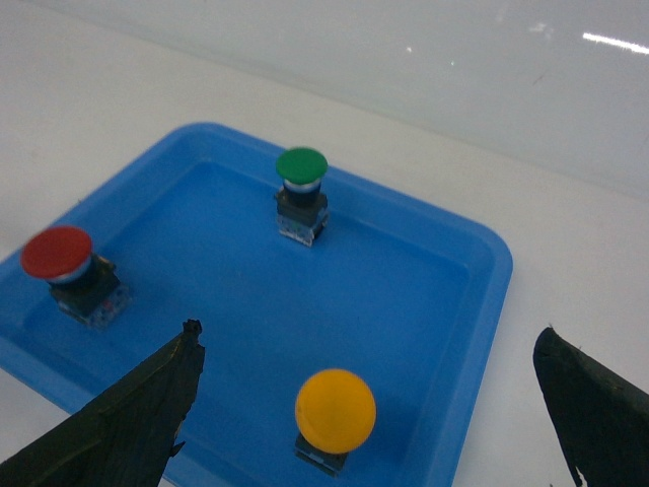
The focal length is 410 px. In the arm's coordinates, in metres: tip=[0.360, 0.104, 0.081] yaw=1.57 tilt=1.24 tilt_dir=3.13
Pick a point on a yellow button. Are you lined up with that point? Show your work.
Yellow button: pixel (335, 411)
Spot straight below the gripper: (342, 459)
Offset right in the image ≈ -0.003 m
Offset up in the image ≈ 0.020 m
Image right, in the arm's axes = (cos(yaw), sin(yaw)) = (cos(1.57), sin(1.57)) = (0.001, 1.000)
Image up, in the arm's axes = (-sin(yaw), cos(yaw)) = (-1.000, 0.001)
Move = offset right · image right + offset up · image up = -0.003 · (0.001, 1.000) + 0.020 · (-1.000, 0.001) = (-0.020, -0.003) m
New position = tip + move = (0.360, 0.104) + (-0.020, -0.003) = (0.340, 0.101) m
Distance to move = √((-0.020)² + (-0.003)²) = 0.02022 m
Lined up (within 0.02 m)? 0.02022 ≥ 0.02, so no
